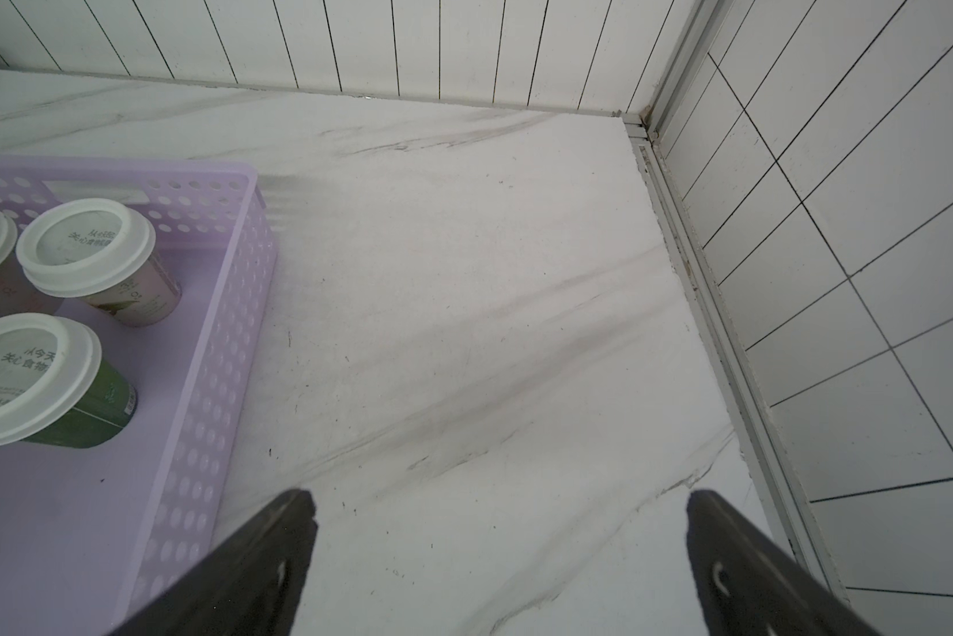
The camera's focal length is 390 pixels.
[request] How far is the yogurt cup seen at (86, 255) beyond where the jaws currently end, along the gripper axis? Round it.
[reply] 18 cm
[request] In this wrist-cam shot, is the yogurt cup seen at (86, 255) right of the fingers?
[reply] Nope
